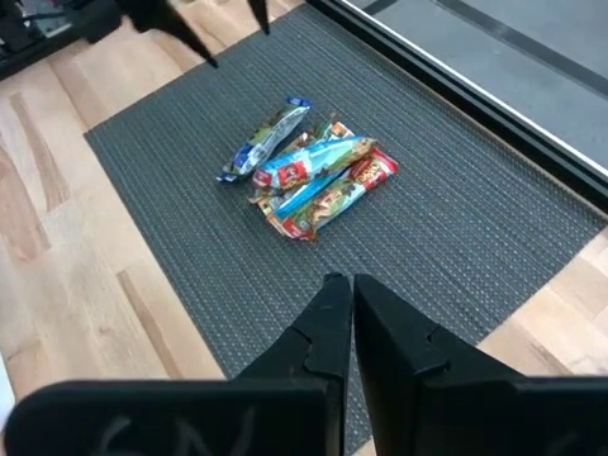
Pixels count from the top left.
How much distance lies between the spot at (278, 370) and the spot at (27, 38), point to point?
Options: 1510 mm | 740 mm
740 mm
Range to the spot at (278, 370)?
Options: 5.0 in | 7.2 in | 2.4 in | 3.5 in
2.4 in
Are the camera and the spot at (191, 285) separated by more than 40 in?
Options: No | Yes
No
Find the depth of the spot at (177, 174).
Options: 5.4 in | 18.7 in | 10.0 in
18.7 in
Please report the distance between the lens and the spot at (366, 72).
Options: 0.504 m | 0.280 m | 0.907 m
0.504 m
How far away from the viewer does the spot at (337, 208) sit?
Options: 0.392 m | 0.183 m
0.392 m
